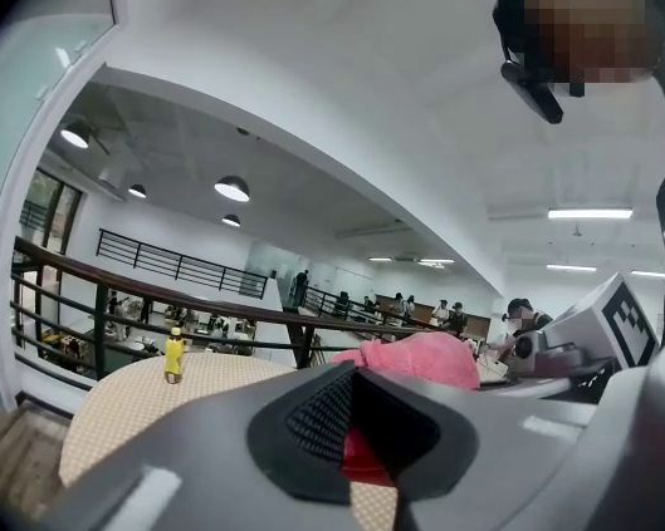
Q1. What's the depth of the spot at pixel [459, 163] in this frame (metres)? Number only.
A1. 3.05

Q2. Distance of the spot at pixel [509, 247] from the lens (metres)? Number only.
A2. 4.89

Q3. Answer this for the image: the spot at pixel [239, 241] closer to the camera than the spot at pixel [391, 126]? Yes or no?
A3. No.

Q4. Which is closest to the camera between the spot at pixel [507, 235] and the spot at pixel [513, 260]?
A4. spot at pixel [507, 235]

